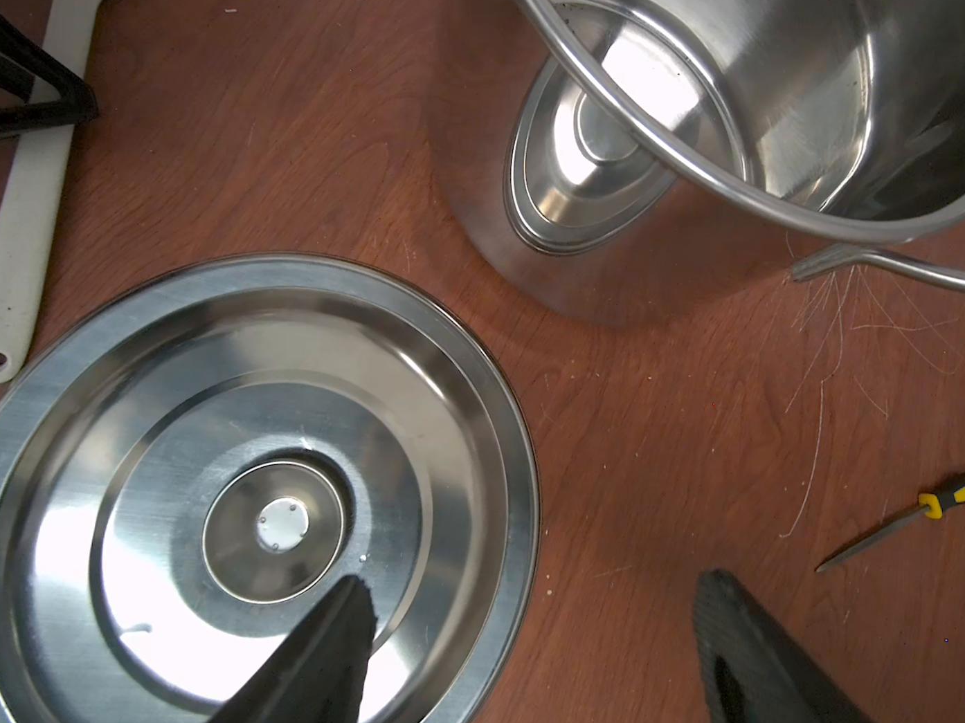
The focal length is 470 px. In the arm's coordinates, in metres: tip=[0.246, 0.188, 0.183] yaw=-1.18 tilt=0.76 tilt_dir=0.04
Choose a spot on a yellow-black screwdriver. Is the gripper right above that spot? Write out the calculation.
Yellow-black screwdriver: pixel (964, 486)
Spot straight below the gripper: (447, 517)
Gap right in the picture ≈ 0.396 m
Gap up in the picture ≈ 0.012 m
Picture right, in the arm's axes = (cos(yaw), sin(yaw)) = (cos(-1.18), sin(-1.18)) = (0.381, -0.925)
Picture up, in the arm's axes = (-sin(yaw), cos(yaw)) = (0.925, 0.381)
Move = gap right · picture right + gap up · picture up = 0.396 · (0.381, -0.925) + 0.012 · (0.925, 0.381) = (0.162, -0.362) m
New position = tip + move = (0.246, 0.188) + (0.162, -0.362) = (0.408, -0.174) m
Distance to move = √(0.162² + (-0.362)²) = 0.397 m
Lined up (within 0.02 m)? 0.397 ≥ 0.02, so no
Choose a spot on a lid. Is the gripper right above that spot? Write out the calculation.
Lid: pixel (267, 434)
Spot straight below the gripper: (447, 517)
Gap right in the picture ≈ -0.088 m
Gap up in the picture ≈ 0.037 m
Picture right, in the arm's axes = (cos(yaw), sin(yaw)) = (cos(-1.18), sin(-1.18)) = (0.381, -0.925)
Picture up, in the arm's axes = (-sin(yaw), cos(yaw)) = (0.925, 0.381)
Move = gap right · picture right + gap up · picture up = -0.088 · (0.381, -0.925) + 0.037 · (0.925, 0.381) = (0.001, 0.095) m
New position = tip + move = (0.246, 0.188) + (0.001, 0.095) = (0.247, 0.283) m
Distance to move = √(0.001² + 0.095²) = 0.095 m
Lined up (within 0.02 m)? 0.095 ≥ 0.02, so no
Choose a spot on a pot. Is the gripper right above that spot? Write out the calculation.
Pot: pixel (692, 94)
Spot straight below the gripper: (447, 517)
Gap right in the picture ≈ 0.168 m
Gap up in the picture ≈ 0.281 m
Picture right, in the arm's axes = (cos(yaw), sin(yaw)) = (cos(-1.18), sin(-1.18)) = (0.381, -0.925)
Picture up, in the arm's axes = (-sin(yaw), cos(yaw)) = (0.925, 0.381)
Move = gap right · picture right + gap up · picture up = 0.168 · (0.381, -0.925) + 0.281 · (0.925, 0.381) = (0.324, -0.048) m
New position = tip + move = (0.246, 0.188) + (0.324, -0.048) = (0.570, 0.140) m
Distance to move = √(0.324² + (-0.048)²) = 0.328 m
Lined up (within 0.02 m)? 0.328 ≥ 0.02, so no
